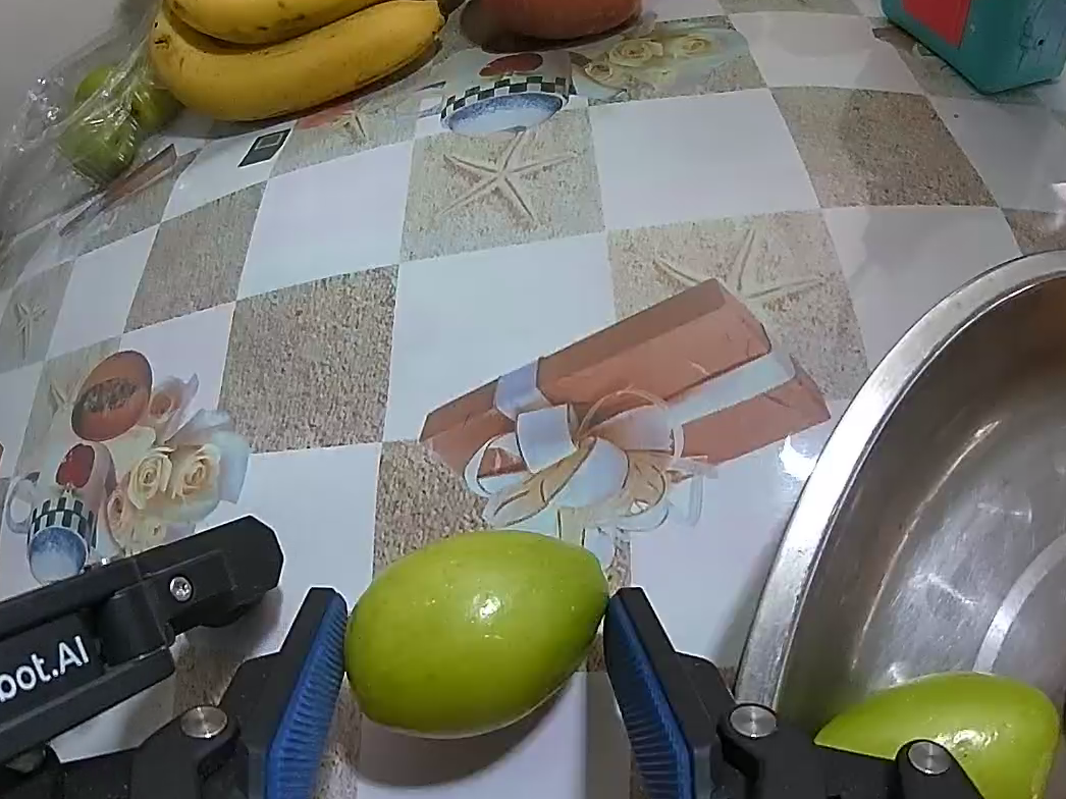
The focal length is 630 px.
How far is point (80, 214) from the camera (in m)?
0.309
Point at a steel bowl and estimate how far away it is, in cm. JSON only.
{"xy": [996, 508], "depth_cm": 11.2}
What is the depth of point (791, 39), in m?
0.187
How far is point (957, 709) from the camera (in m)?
0.079
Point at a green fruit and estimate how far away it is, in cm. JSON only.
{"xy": [464, 636], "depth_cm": 10.4}
